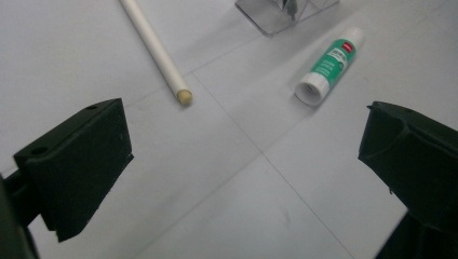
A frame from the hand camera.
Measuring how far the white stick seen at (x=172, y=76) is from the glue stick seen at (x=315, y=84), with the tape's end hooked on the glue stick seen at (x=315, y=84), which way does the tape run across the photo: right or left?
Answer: Left.
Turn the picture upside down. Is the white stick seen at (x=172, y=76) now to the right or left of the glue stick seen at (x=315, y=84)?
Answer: Right.
